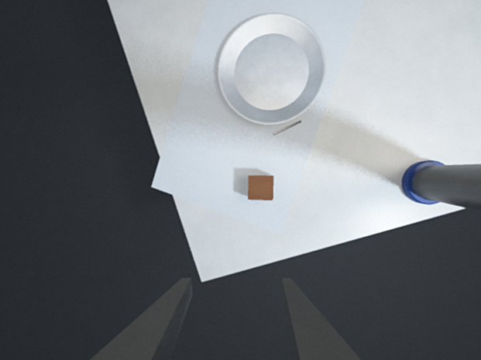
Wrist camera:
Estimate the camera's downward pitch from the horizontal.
about 80 degrees

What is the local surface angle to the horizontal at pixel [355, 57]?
about 0 degrees

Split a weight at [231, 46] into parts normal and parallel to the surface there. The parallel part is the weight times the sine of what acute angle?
about 22 degrees

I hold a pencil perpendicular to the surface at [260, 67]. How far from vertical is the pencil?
about 0 degrees

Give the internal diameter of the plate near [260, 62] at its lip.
about 223 millimetres

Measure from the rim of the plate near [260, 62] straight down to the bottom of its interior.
about 12 millimetres

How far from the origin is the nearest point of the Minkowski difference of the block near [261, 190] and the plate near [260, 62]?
about 110 millimetres

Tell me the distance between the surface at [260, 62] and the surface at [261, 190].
about 280 millimetres

